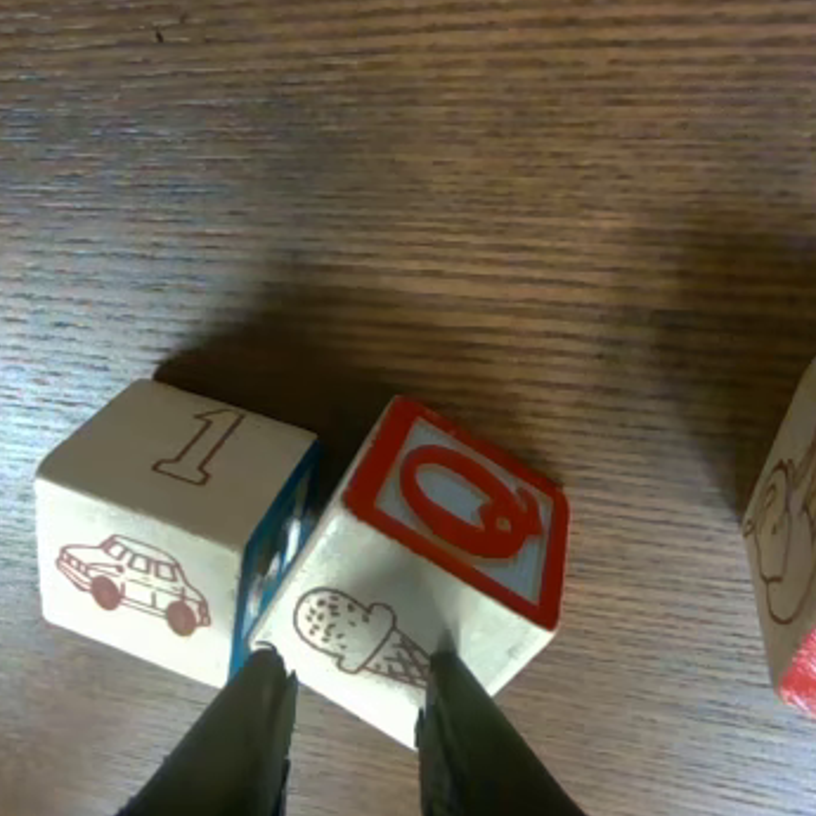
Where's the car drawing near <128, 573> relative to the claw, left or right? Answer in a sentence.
With respect to the fingers, the car drawing near <128, 573> is located on the left.
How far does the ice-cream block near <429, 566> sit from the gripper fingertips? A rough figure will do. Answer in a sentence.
The ice-cream block near <429, 566> lies roughly 2 cm from the fingertips.
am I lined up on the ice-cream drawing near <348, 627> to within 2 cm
yes
